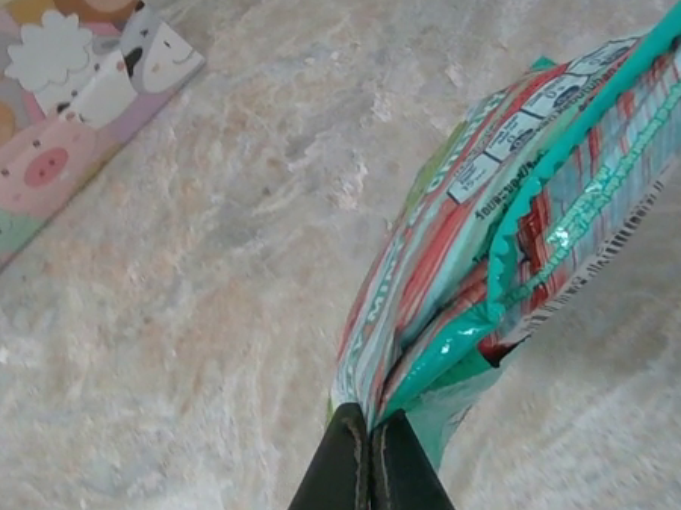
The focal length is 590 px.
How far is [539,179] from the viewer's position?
0.07 meters

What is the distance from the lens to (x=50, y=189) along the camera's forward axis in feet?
1.17

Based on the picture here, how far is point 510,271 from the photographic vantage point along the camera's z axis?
77 millimetres

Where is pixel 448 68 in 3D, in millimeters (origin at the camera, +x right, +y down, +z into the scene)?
(56, -96, 300)

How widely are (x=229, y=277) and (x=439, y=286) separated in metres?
0.24

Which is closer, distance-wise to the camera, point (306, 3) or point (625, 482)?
point (625, 482)

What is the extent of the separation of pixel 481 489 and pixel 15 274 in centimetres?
30.6

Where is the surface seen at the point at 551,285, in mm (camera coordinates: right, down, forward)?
(28, 4, 77)

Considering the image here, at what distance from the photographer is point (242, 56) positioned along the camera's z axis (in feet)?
1.19

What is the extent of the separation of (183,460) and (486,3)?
0.28m

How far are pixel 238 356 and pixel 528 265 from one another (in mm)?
234

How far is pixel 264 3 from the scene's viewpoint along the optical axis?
1.215 ft

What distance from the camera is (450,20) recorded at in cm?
31.0

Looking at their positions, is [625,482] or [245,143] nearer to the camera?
[625,482]

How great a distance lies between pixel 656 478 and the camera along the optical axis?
0.21 meters

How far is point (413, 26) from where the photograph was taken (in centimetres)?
31.7
